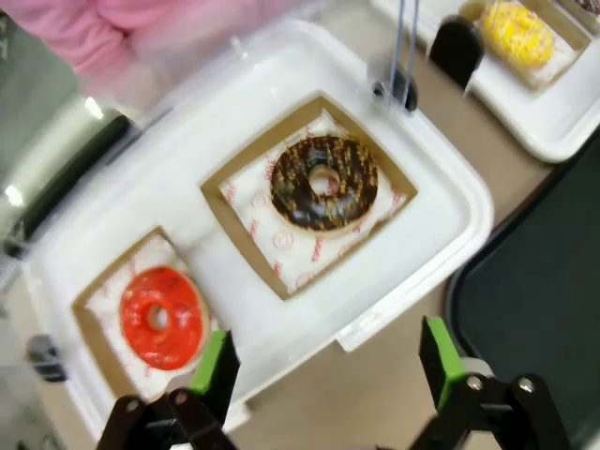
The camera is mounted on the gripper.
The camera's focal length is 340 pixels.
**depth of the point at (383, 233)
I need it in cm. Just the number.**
29.3

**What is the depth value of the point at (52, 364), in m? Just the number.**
0.272

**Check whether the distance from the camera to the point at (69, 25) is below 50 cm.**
Yes.

